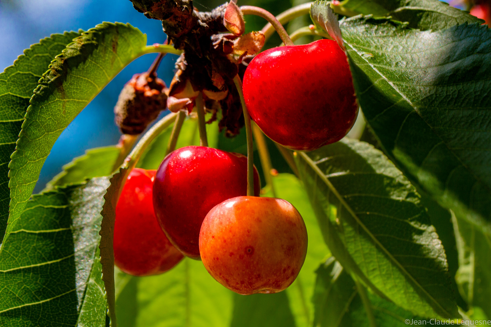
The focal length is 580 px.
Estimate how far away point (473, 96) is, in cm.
9.4
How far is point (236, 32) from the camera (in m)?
0.120
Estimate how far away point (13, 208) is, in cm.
10.9
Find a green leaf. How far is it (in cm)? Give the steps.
Position in the image: (68, 99)
Edges: (2, 248), (122, 24)
Apparent span = sqrt((122 - 2)**2 + (248 - 24)**2) = 254 px
True span ~ 5.1 cm
Distance from the camera = focal length * true span / apparent span = 580 * 5.1 / 254 = 11.6 cm
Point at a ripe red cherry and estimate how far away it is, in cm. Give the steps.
Position in the image: (301, 94)
Edges: (245, 72), (355, 116)
Apparent span = sqrt((355 - 245)**2 + (116 - 72)**2) = 118 px
True span ~ 2.1 cm
Distance from the camera = focal length * true span / apparent span = 580 * 2.1 / 118 = 10.3 cm
